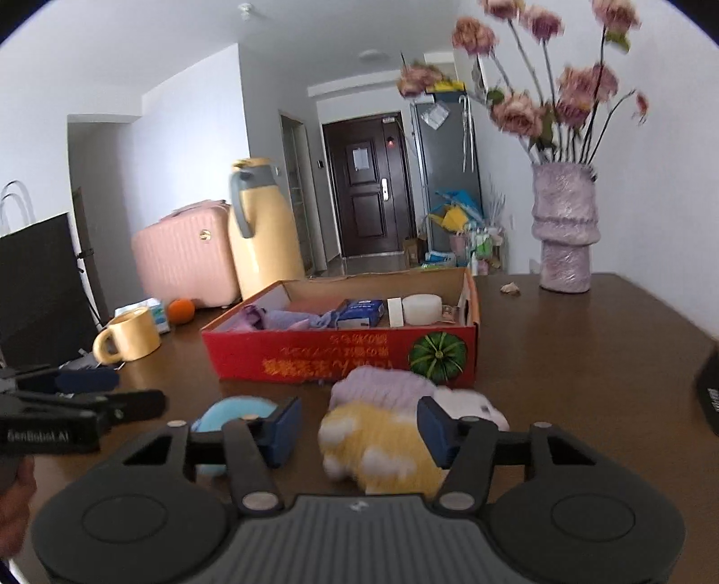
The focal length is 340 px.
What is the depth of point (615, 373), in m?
0.288
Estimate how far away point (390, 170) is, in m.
4.381
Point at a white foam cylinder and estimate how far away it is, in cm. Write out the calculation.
Position in the image: (423, 309)
Endpoints: (403, 310), (441, 310)
Apparent span = 441 − 403 = 38 px
Real span ≈ 5.6 cm
Distance from the camera = focal length × real span ÷ apparent span = 340 × 5.6 ÷ 38 = 50.1 cm
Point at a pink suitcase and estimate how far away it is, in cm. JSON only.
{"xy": [183, 254], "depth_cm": 67.6}
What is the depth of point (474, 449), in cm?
8.0
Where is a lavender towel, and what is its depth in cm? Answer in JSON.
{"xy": [395, 390], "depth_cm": 27.6}
